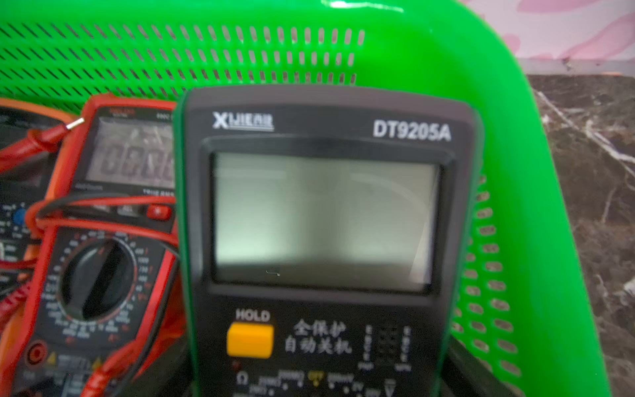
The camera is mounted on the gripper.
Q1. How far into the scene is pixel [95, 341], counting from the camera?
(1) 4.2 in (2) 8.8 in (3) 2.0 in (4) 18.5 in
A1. (1)

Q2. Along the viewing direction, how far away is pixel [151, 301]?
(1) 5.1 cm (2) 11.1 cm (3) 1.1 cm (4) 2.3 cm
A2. (2)

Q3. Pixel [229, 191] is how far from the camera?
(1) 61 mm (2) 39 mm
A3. (1)

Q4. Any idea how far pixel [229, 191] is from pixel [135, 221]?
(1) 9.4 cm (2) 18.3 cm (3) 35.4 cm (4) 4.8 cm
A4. (1)

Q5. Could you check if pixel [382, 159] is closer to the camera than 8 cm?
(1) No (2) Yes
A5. (2)

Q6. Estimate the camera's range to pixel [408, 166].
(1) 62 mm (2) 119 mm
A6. (1)

